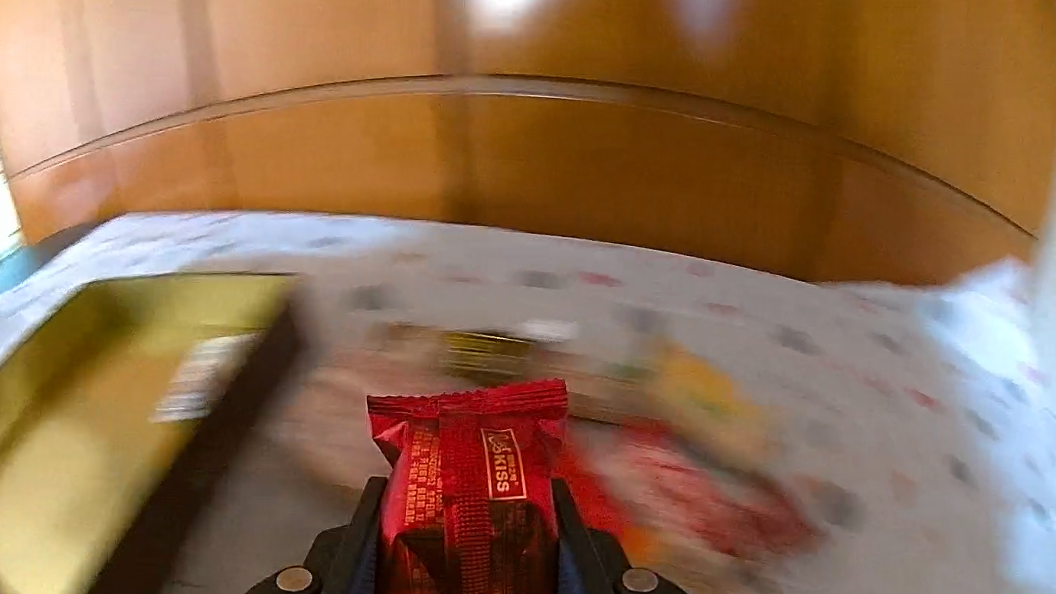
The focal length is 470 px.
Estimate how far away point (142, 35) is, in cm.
46.3
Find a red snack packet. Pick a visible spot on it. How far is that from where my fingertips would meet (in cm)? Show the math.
Where the fingertips would meet: pixel (469, 493), depth ≈ 12.9 cm
Red snack packet: pixel (469, 519), depth ≈ 9.3 cm
Ahead = object depth - fingertip depth = 9.3 - 12.9 = -3.6 cm
Right of the fingertips ≈ 0.0 cm
Down from the fingertips ≈ -0.5 cm
Straight-line distance = √(ahead² + right² + down²) = √((-3.6)² + 0.0² + (-0.5)²) = 3.6 cm
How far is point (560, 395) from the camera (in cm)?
12.2
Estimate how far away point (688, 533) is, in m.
0.196
